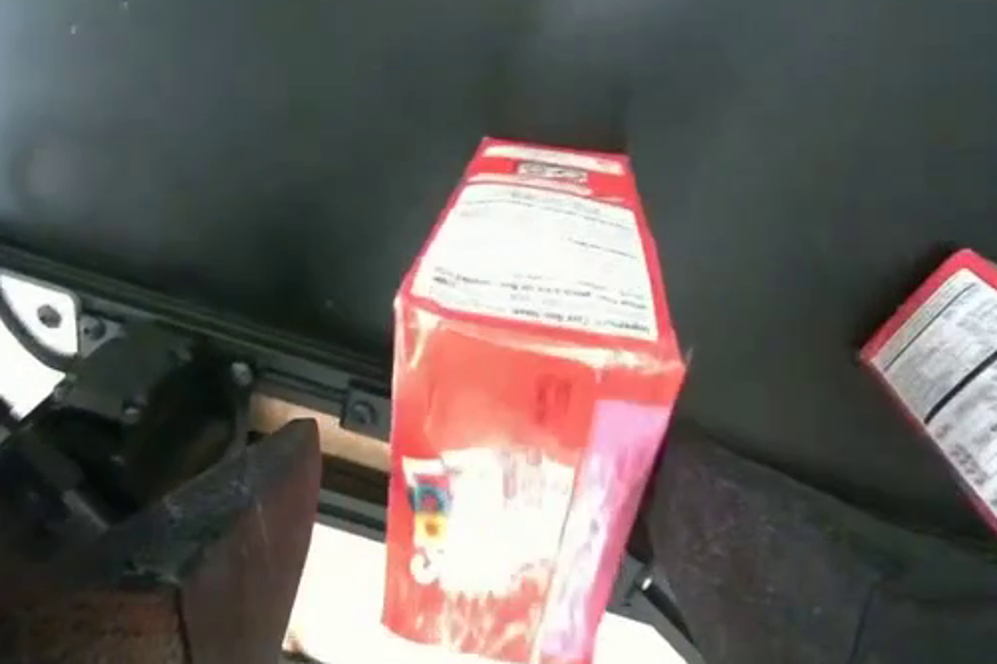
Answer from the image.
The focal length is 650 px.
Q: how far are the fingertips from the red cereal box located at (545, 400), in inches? 1.1 inches
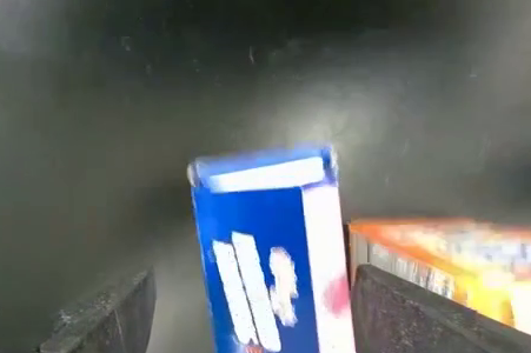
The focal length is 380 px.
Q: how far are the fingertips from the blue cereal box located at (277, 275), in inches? 0.6 inches
